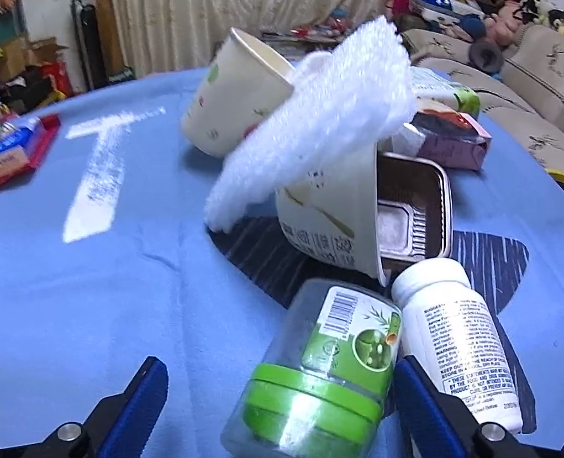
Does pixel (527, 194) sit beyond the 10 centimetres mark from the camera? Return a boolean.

true

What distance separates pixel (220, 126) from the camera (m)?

roughly 0.240 metres

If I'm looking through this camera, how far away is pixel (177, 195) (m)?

roughly 0.239 metres

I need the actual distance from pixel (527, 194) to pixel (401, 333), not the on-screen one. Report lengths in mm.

roughly 250 millimetres

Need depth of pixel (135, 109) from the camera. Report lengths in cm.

roughly 35.7 centimetres

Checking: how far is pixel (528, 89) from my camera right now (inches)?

roughly 58.9 inches

